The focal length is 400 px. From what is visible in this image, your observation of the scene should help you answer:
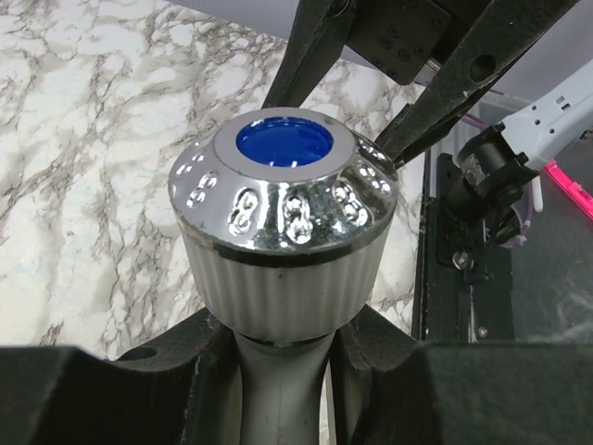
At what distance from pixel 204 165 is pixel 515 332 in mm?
552

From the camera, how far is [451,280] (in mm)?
525

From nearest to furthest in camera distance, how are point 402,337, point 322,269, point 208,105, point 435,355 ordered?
point 435,355, point 322,269, point 402,337, point 208,105

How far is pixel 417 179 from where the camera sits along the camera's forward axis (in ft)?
1.99

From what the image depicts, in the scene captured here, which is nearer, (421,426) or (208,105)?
(421,426)

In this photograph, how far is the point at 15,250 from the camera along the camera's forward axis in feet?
1.46

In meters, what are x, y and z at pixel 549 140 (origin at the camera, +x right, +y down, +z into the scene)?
(0.280, -0.091, 0.428)

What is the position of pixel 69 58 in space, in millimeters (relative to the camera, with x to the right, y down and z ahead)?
(-329, -238, 595)

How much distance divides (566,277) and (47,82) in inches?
30.99

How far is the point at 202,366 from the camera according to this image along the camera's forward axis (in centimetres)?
6.4

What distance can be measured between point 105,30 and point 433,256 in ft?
1.98

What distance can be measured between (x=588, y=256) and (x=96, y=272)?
683 millimetres

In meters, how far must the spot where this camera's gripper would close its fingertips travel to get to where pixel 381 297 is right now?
0.37

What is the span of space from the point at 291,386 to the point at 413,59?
6.23 inches

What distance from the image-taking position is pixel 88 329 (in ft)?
1.37

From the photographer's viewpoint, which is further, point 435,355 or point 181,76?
point 181,76

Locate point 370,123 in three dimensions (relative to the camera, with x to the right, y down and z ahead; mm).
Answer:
(119, -159, 643)

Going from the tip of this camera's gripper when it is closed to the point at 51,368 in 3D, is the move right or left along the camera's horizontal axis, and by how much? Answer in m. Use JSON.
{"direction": "left", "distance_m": 0.020}

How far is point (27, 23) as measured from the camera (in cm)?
61.4

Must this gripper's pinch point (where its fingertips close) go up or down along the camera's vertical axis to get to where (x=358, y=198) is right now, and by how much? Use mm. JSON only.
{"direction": "up", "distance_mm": 24}

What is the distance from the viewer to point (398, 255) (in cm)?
53.1

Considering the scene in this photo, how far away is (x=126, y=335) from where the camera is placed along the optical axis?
0.42m

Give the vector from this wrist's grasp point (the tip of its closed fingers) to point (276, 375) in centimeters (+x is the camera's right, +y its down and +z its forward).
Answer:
(-0.3, 1.2, -6.4)

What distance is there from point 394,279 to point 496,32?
1.349ft

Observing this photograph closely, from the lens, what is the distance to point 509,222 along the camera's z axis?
1.941 ft

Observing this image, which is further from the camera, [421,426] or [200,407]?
[200,407]

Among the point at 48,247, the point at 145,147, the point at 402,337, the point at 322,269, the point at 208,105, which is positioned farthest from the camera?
the point at 208,105
